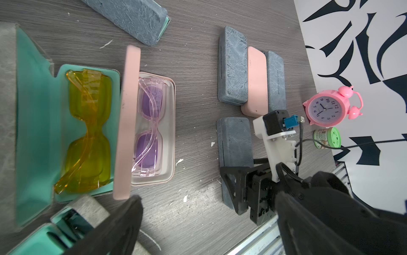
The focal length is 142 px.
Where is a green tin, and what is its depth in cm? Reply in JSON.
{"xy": [326, 137], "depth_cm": 45.6}
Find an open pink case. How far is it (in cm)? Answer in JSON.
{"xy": [169, 132], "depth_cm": 25.1}
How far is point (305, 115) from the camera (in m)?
0.489
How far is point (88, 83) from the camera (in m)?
0.189
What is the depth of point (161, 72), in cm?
26.3
